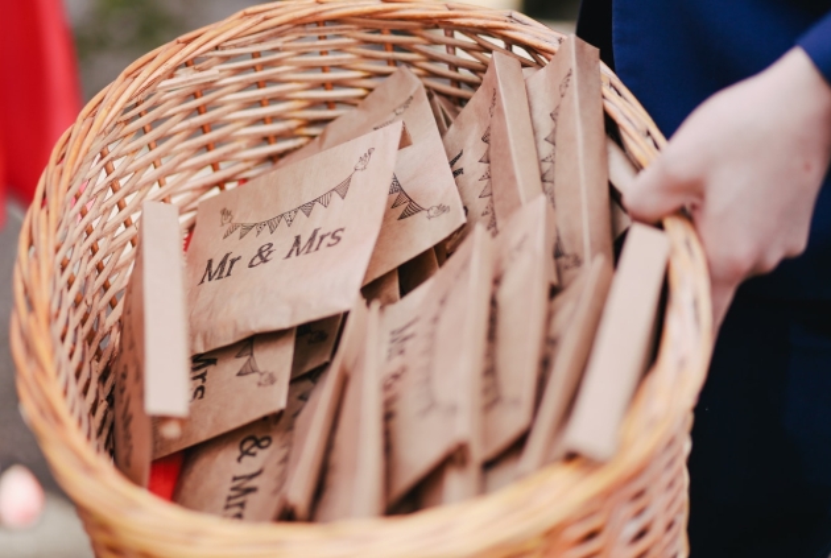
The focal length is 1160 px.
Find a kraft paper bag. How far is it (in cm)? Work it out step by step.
Pixel: (152, 342)
Opposite edges: (139, 484), (165, 205)
Apparent size = √((165 - 139)² + (484 - 205)²) = 280 px
Physical size ≈ 14.5 cm
Depth = focal length × physical size / apparent size = 1160 × 14.5 / 280 = 60.1 cm
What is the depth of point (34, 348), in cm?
57.9
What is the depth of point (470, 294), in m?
0.57
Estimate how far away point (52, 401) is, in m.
0.56
